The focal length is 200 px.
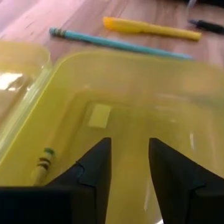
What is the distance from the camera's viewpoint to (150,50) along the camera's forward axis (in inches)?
9.79

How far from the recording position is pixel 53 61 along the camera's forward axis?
0.22 m

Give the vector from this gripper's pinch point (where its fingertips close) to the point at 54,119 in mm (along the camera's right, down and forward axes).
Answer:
(-59, -14, 59)

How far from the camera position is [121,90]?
193mm

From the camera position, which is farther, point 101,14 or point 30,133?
point 101,14

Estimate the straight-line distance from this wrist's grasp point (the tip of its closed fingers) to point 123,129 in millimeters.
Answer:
62

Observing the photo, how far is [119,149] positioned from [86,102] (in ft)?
0.18

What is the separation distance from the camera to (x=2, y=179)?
5.16 inches

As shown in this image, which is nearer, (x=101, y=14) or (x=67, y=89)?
(x=67, y=89)

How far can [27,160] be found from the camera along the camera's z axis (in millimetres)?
140

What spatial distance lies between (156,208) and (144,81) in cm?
10.9

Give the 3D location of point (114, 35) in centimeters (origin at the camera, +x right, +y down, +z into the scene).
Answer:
(0.4, -10.3, 26.9)

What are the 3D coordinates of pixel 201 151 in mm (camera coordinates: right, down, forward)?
(75, 33, 166)

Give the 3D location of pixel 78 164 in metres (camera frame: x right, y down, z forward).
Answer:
(-0.012, 0.019, 0.074)

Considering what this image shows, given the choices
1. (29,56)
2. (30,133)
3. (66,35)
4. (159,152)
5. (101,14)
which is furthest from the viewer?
(101,14)

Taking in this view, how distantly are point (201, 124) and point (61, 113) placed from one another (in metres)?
0.13

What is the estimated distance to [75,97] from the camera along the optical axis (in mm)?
186

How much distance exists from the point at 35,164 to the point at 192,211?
0.11 m

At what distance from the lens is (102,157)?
3.15 inches

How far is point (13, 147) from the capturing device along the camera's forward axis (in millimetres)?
148

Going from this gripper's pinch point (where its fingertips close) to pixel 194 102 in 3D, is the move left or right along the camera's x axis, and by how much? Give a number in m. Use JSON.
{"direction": "right", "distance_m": 0.069}

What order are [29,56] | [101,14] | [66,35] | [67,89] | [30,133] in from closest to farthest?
[30,133] < [67,89] < [29,56] < [66,35] < [101,14]

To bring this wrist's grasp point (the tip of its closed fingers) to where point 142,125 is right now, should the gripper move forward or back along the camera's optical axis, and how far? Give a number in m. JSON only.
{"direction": "forward", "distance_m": 0.066}

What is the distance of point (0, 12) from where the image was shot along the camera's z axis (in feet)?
0.90

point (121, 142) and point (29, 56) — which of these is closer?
point (121, 142)

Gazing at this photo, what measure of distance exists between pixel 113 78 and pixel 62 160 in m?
0.09

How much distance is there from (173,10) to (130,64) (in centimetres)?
22.0
